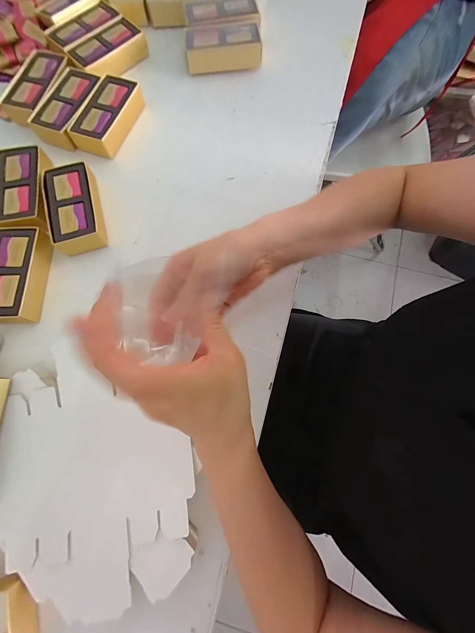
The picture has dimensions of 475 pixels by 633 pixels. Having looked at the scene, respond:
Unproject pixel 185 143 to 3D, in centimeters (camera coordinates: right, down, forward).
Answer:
(-7.6, -25.2, 38.3)

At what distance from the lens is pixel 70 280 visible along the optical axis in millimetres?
328

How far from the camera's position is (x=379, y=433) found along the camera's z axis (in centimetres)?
36.4

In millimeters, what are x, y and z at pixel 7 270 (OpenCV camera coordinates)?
(-268, -53, 308)

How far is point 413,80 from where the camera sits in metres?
0.570

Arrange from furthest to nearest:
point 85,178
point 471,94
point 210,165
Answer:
point 471,94 > point 210,165 > point 85,178

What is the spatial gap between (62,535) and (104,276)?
0.881 feet

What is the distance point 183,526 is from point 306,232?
295 millimetres

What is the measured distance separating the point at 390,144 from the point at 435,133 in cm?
40.2

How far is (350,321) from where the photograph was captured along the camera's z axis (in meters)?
0.558

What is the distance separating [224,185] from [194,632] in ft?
1.610

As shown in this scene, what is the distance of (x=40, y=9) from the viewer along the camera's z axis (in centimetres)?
42.4

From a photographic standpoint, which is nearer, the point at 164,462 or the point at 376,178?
the point at 164,462

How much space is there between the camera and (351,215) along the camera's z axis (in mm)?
278

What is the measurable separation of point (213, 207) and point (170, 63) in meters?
0.265

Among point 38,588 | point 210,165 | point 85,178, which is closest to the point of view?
point 38,588

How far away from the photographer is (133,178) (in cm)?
37.6

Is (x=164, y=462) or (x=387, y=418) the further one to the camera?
(x=387, y=418)

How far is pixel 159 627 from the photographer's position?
23.2cm

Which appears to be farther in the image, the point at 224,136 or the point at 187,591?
the point at 224,136

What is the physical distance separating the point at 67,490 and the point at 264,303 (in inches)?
10.87

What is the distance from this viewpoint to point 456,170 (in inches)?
9.57

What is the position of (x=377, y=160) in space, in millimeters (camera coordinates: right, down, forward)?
(418, -467, 786)
